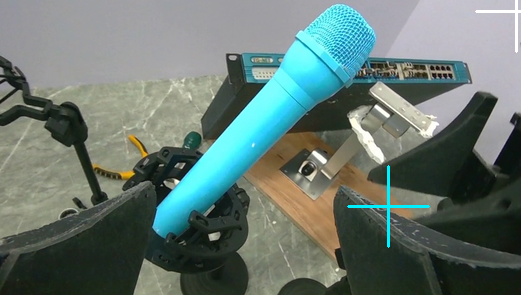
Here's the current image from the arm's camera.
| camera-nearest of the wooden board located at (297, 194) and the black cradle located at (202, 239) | the black cradle |
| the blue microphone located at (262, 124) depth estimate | 209 mm |
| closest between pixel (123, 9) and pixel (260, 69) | pixel (260, 69) |
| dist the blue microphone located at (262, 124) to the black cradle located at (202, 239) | 98 mm |
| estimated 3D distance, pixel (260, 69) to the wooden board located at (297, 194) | 303 mm |
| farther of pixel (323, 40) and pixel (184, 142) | pixel (184, 142) |
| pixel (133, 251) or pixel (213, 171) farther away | pixel (213, 171) |
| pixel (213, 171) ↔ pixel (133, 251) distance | 105 mm |
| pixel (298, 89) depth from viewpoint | 198 mm |
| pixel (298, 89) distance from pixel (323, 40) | 33 mm |
